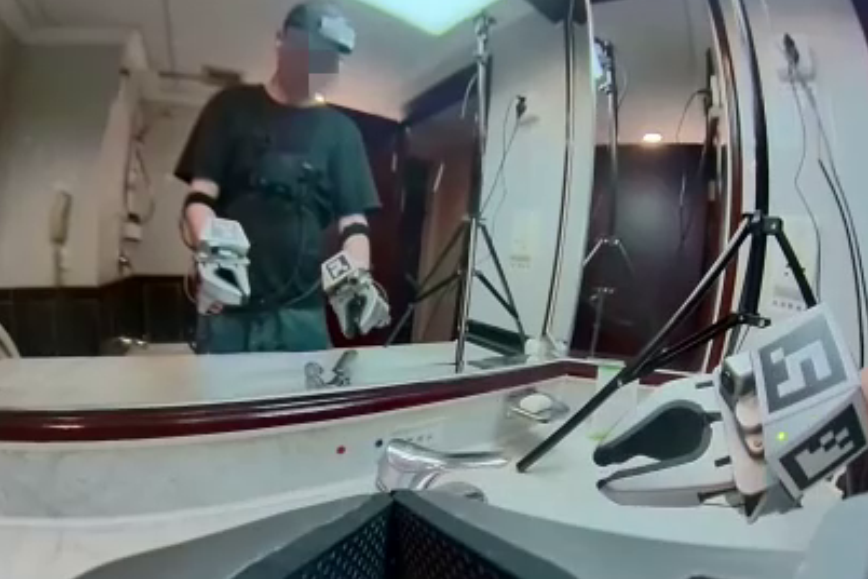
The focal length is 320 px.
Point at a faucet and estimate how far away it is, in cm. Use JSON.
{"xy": [407, 465], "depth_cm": 29.1}
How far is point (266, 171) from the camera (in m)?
0.775
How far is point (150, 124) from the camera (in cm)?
146.7
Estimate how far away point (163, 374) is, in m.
0.665
